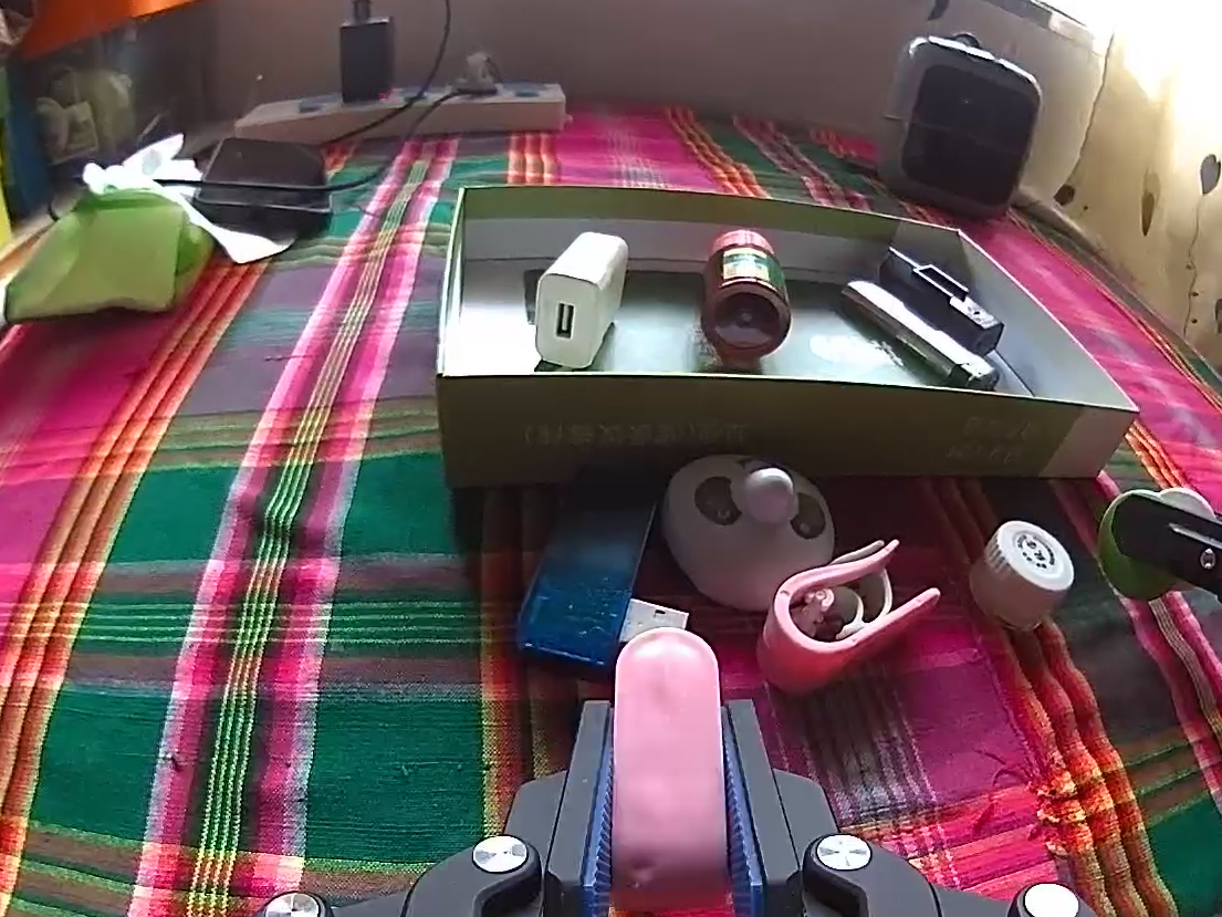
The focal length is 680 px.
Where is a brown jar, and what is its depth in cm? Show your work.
Position in the image: (743, 290)
Edges: (703, 305), (785, 289)
Apparent size = √((785 - 703)² + (305 - 289)²) = 84 px
Real size ≈ 2.8 cm
Depth = focal length × real size / apparent size = 680 × 2.8 / 84 = 22.7 cm
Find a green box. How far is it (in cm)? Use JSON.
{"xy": [774, 441], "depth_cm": 18.3}
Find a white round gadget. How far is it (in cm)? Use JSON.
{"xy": [752, 523], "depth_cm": 15.9}
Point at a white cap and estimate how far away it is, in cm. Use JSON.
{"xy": [1024, 570], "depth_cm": 16.2}
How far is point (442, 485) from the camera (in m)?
0.178
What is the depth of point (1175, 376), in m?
0.329
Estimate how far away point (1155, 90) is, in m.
0.444
